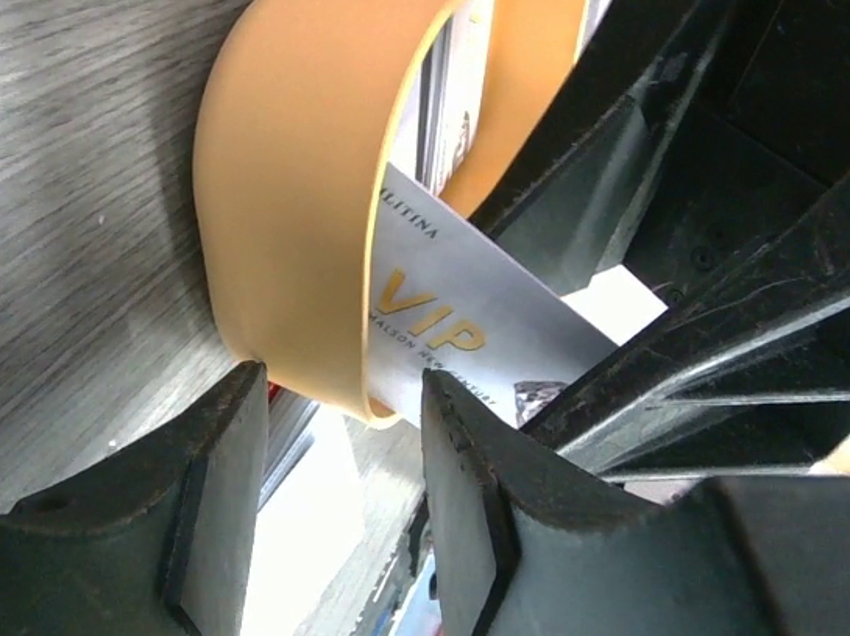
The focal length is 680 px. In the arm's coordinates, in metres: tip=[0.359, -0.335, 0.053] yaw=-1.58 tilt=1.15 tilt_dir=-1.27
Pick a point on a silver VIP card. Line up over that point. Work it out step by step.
Silver VIP card: at (463, 329)
Going straight down, the gripper lands at: (214, 330)
Offset right in the picture ~ 0.005 m
Offset up in the picture ~ 0.016 m
Picture right, in the arm's axes = (cos(yaw), sin(yaw)) = (cos(-1.58), sin(-1.58)) = (-0.009, -1.000)
Picture up, in the arm's axes = (-sin(yaw), cos(yaw)) = (1.000, -0.009)
Move = offset right * picture right + offset up * picture up = 0.005 * (-0.009, -1.000) + 0.016 * (1.000, -0.009) = (0.016, -0.005) m
New position = tip + move = (0.359, -0.335) + (0.016, -0.005) = (0.375, -0.340) m
Distance to move = sqrt(0.016**2 + (-0.005)**2) = 0.017 m
Already lined up (within 0.02 m)? 0.017 < 0.02, so yes
